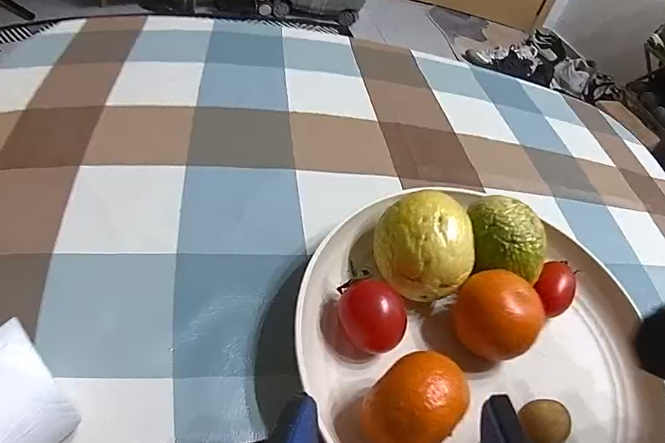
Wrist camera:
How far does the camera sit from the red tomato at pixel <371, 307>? about 18.1 cm
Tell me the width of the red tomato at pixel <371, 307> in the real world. about 2.7 cm
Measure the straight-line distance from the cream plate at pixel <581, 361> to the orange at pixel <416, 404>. about 13.1 cm
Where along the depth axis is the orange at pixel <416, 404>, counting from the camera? about 14.9 cm
